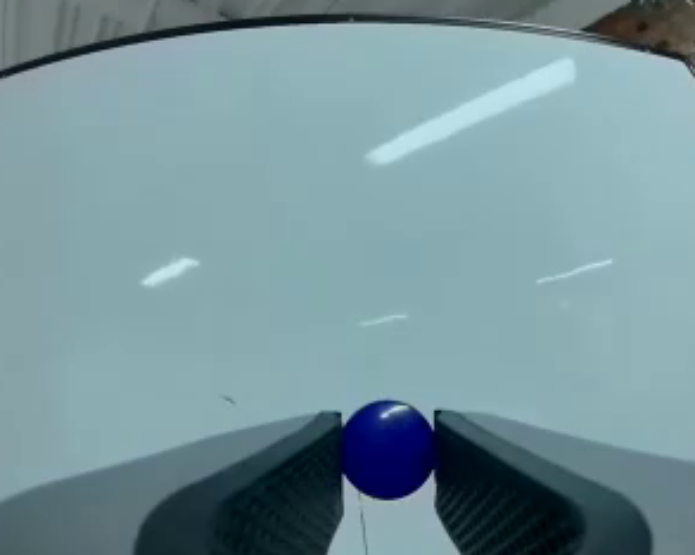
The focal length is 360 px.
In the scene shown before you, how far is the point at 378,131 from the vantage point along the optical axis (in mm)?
314

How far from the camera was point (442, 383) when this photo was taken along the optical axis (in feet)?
0.813

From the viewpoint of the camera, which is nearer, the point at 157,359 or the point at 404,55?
the point at 157,359

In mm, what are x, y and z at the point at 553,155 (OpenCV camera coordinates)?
(201, -117, 302)

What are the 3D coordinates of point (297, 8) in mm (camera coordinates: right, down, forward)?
(-265, -1275, 1434)

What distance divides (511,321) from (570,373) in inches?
2.47

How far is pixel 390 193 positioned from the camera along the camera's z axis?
294mm

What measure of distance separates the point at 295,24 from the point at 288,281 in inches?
12.36

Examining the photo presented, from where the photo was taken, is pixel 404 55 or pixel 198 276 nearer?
pixel 198 276

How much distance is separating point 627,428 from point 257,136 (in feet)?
1.332

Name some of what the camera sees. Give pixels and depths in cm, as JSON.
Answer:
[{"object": "board", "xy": [316, 205], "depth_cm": 29.3}, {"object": "magnet", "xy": [385, 447], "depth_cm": 10.4}]

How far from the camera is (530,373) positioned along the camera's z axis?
24.5cm

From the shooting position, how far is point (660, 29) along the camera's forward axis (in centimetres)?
77.6

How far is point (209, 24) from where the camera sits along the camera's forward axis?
1.200ft

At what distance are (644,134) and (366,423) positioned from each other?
0.440m

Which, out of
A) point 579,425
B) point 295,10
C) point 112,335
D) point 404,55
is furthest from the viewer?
point 295,10

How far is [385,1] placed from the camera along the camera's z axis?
4.545 feet

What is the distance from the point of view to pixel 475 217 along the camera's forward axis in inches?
11.20
